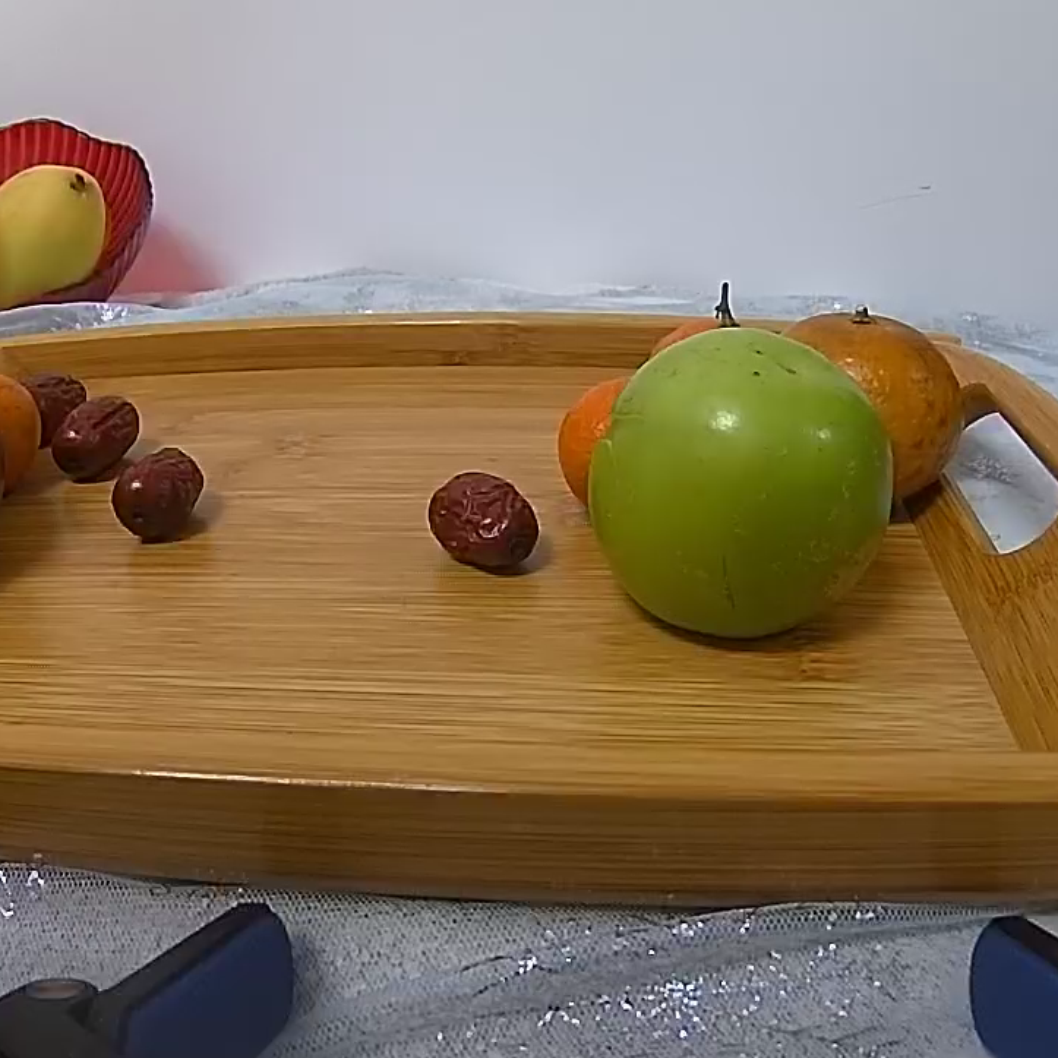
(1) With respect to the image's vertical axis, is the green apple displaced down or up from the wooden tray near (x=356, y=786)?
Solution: up
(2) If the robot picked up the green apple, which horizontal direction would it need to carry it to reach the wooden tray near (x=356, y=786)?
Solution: left
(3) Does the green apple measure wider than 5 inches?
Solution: no
